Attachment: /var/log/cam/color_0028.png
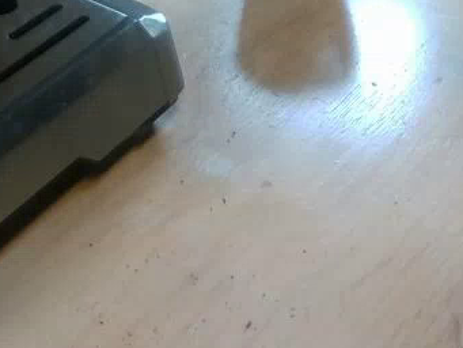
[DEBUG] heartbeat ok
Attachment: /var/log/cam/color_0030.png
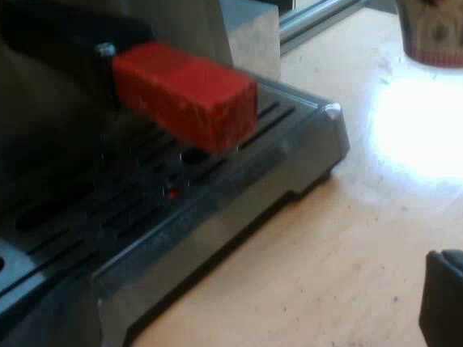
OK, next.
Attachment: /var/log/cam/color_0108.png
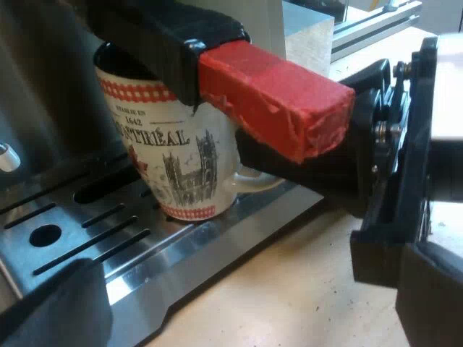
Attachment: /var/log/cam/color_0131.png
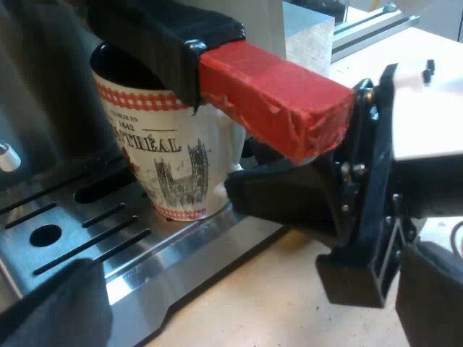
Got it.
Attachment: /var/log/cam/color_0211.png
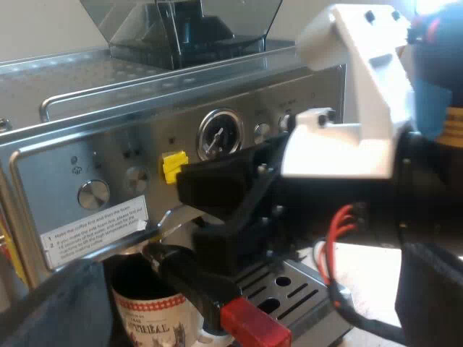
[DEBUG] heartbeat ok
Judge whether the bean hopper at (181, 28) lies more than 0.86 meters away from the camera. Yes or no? No
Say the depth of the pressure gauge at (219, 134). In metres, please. ~0.328 meters
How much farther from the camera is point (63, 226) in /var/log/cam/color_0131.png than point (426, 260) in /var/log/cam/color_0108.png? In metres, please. 0.162 meters
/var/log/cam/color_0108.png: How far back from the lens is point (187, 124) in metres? ~0.205 meters
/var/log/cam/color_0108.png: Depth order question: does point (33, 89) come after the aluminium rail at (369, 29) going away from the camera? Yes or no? No
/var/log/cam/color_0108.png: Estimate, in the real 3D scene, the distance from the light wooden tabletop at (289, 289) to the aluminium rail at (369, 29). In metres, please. ~0.405 meters
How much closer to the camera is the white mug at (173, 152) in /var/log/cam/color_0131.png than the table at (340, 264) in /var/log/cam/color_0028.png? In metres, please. 0.131 meters
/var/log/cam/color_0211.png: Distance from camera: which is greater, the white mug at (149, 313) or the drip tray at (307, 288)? The drip tray
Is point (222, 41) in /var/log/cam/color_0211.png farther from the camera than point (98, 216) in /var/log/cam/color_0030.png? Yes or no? Yes
